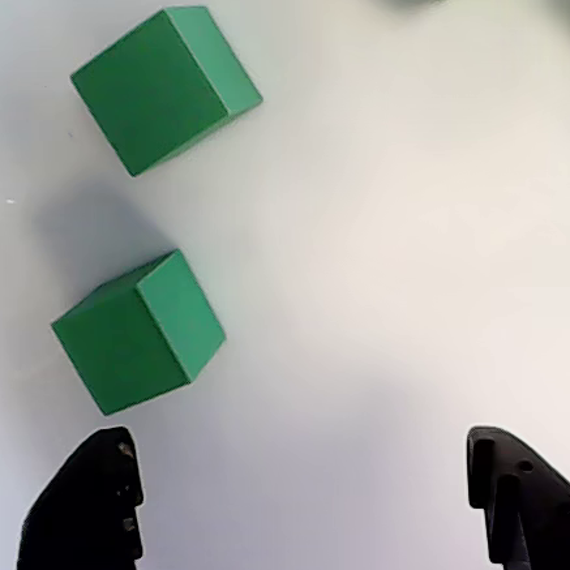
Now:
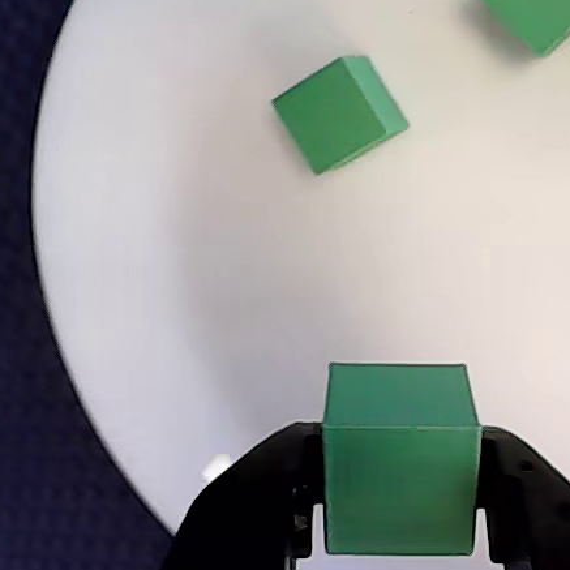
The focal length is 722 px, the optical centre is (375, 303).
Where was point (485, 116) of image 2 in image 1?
[364, 81]
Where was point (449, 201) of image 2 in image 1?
[318, 195]
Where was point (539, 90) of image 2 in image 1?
[437, 43]
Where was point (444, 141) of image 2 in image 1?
[309, 116]
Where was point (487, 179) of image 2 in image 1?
[367, 164]
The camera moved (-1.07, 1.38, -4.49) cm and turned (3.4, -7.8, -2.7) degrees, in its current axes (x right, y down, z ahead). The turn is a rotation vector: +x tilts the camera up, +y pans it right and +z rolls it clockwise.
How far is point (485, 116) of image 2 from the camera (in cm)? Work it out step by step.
Match in image 1: (364, 81)
Lens distortion: too large to triangulate
Estimated depth ≈ 17.9 cm
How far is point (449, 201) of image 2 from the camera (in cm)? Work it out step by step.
Match in image 1: (318, 195)
Lens distortion: small
Without the rotation = (318, 195) rotated by (-3.4, 7.8, 2.7) degrees = (421, 238)
Parallax in y = 238 - 201 = 37 px
Pixels from centre = 238 - 303 = -65 px
Depth = (focal length · move down - pixels from centre · move ahead) / parallax = (722 · 1.38 - (-65) · (-4.49)) / 37 = (996.36 - 291.85) / 37 = 704.51 / 37 = 19.0 cm
